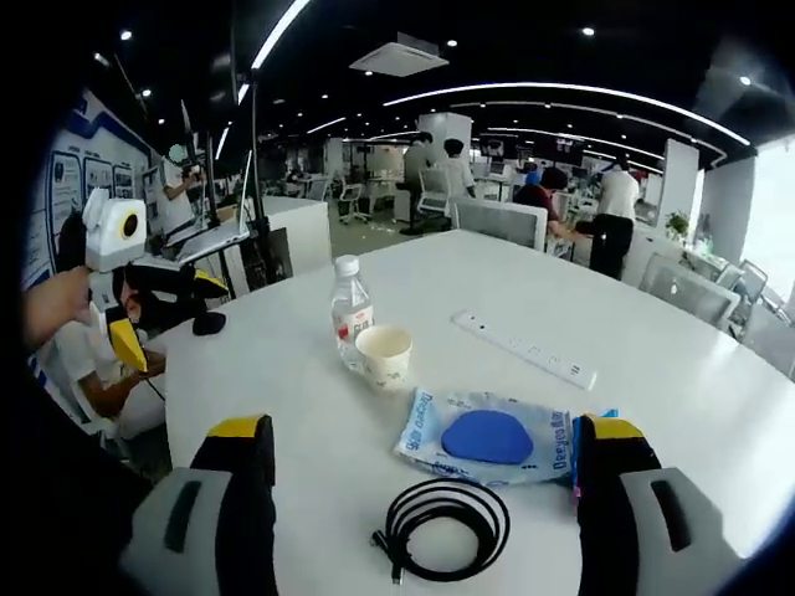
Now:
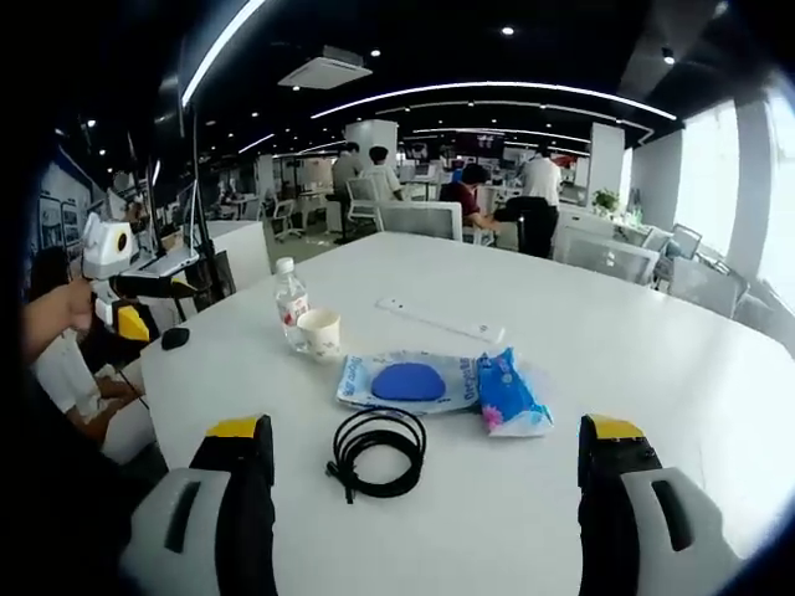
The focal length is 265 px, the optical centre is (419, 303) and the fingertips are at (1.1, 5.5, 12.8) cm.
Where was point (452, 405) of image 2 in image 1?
[539, 475]
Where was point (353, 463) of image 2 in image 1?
[407, 537]
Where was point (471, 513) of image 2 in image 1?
out of view
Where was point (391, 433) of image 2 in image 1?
[462, 507]
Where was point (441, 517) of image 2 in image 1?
out of view
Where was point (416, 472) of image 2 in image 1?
[485, 562]
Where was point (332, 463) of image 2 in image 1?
[380, 534]
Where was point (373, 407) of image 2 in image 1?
[443, 472]
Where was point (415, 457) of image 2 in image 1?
[486, 540]
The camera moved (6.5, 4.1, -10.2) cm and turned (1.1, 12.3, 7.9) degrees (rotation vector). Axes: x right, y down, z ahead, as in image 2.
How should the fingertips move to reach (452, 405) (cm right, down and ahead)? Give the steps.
Same point in image 1: (539, 475)
Lens distortion: too large to triangulate
Depth by eye: about 36.8 cm
Right of the camera: about 4.9 cm
Down from the camera: about 15.0 cm
Offset = (right, down, depth) - fingertips = (4.9, 15.0, 36.8) - (1.1, 5.5, 12.8) = (3.8, 9.5, 24.0) cm
Between the fingers? no
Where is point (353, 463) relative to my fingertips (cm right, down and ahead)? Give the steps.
Same point in image 1: (407, 537)
Lens distortion: too large to triangulate
Depth by eye: about 28.4 cm
Right of the camera: about -8.4 cm
Down from the camera: about 20.4 cm
Offset = (right, down, depth) - fingertips = (-8.4, 20.4, 28.4) - (1.1, 5.5, 12.8) = (-9.5, 14.9, 15.6) cm
Between the fingers? no
